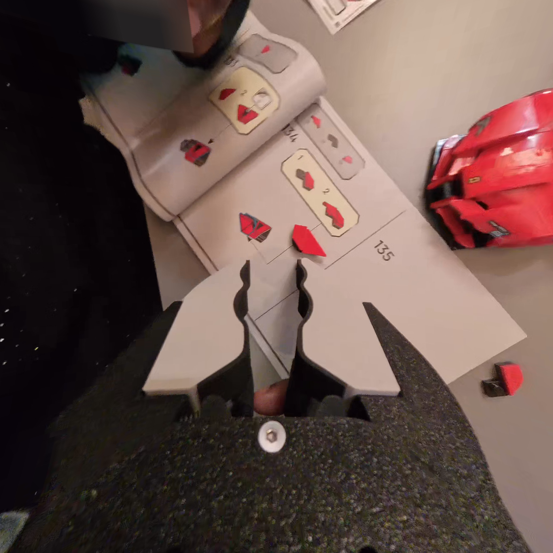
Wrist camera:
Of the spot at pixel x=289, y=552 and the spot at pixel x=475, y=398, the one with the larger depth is the spot at pixel x=475, y=398.
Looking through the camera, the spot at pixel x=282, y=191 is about 151 mm away.
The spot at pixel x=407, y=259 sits 138 mm from the camera.
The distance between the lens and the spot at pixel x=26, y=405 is 150 mm.
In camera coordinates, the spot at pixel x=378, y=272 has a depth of 140 mm.
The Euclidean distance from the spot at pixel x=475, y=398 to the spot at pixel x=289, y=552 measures 145 mm.
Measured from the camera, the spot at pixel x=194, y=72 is 162 mm away.
